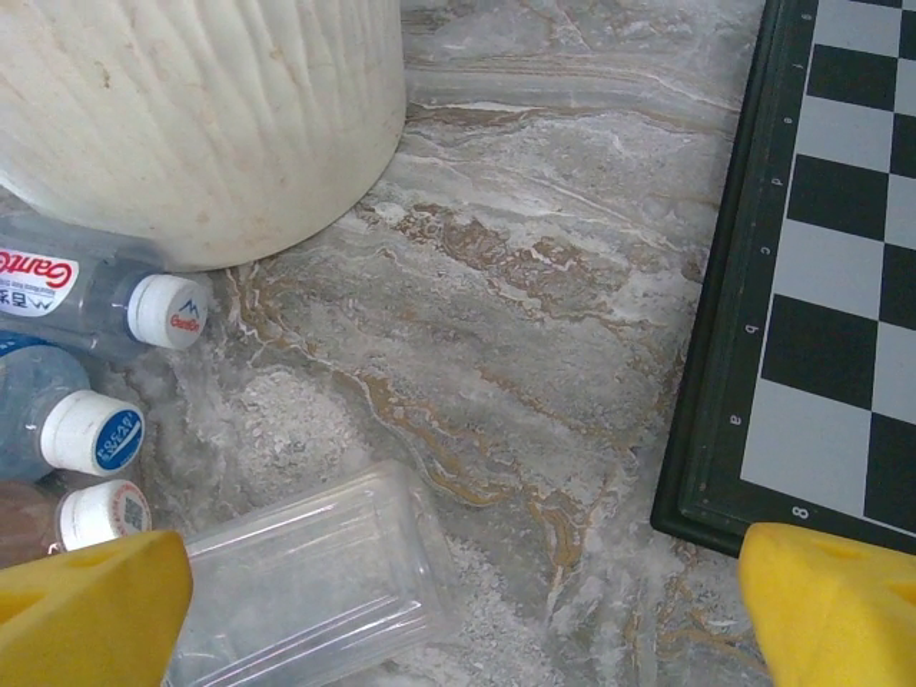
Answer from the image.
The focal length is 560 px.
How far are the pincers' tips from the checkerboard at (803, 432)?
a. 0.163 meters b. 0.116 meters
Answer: a
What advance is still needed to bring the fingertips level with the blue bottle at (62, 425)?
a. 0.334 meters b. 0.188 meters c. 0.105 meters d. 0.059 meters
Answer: c
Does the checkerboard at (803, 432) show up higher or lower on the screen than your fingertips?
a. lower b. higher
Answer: b
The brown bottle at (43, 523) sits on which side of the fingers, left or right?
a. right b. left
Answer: b
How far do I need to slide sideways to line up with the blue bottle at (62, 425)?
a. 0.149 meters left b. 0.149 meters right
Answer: a
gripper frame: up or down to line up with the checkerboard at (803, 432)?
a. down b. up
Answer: a
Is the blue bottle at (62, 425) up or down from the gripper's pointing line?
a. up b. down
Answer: b
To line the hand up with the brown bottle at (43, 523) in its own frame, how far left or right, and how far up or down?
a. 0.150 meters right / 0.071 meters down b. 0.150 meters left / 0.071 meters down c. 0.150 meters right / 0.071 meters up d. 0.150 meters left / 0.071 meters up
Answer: b
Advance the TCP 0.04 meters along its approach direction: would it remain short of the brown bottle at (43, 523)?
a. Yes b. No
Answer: a
